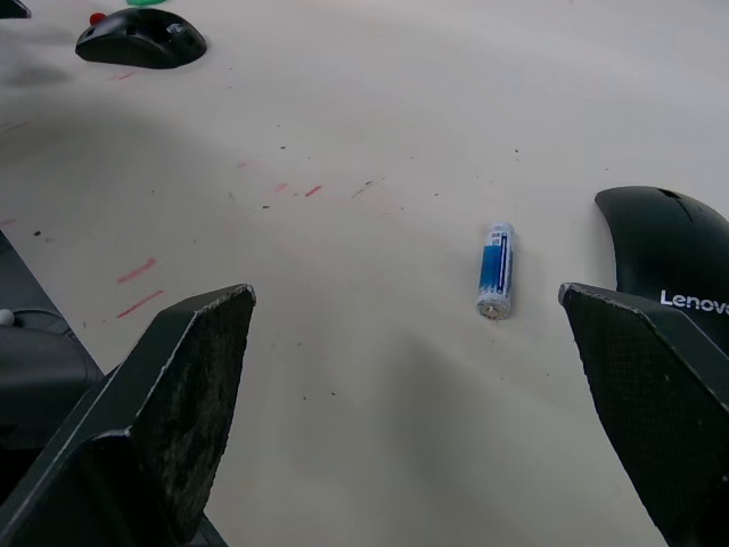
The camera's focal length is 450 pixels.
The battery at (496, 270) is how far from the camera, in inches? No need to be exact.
7
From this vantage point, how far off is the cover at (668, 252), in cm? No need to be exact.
18
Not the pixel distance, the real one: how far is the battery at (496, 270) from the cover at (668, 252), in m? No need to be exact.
0.07
